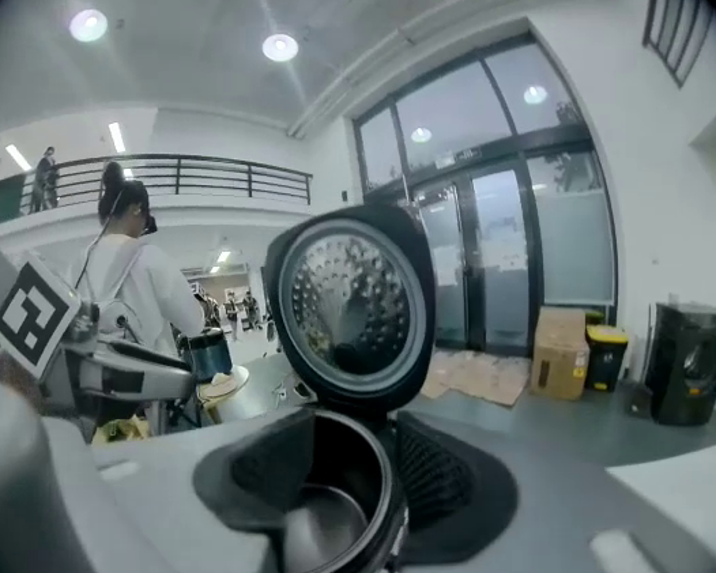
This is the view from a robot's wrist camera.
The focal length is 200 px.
Of the spot at pixel (208, 164) and the spot at pixel (474, 226), the one nearer the lens is the spot at pixel (474, 226).
Of the spot at pixel (517, 376) and the spot at pixel (260, 187), the one nearer the lens is the spot at pixel (517, 376).
Of the spot at pixel (524, 259) and the spot at pixel (283, 283), the one nearer the lens is the spot at pixel (283, 283).
Looking through the camera, the spot at pixel (438, 165) is about 2.58 m away.
Measured point to point, the spot at pixel (260, 187) and the spot at pixel (283, 283) are 4.06 m apart.
From the spot at pixel (517, 376) to the spot at pixel (474, 226) it is 1.87 m.
